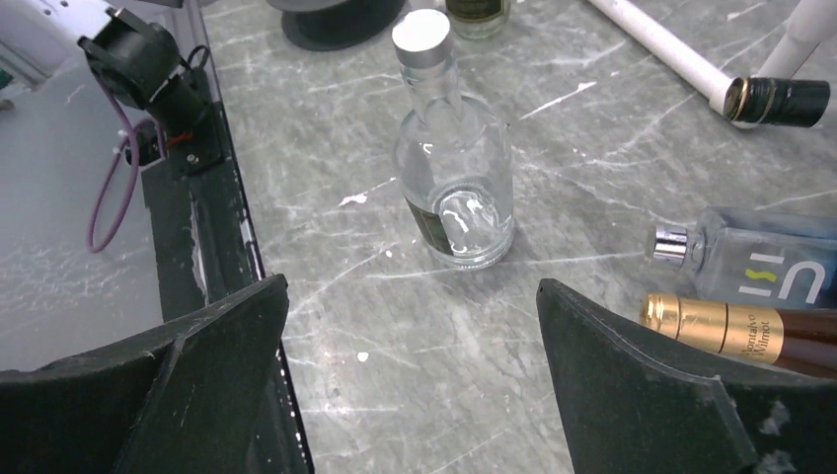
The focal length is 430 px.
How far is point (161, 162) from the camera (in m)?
0.572
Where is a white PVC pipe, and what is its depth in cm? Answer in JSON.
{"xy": [672, 51], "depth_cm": 46.3}
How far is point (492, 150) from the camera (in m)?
0.307
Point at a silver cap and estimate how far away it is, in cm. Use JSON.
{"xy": [422, 39], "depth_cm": 22.8}
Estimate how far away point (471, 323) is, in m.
0.400
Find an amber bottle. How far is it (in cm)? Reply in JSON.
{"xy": [786, 338], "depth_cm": 21.4}
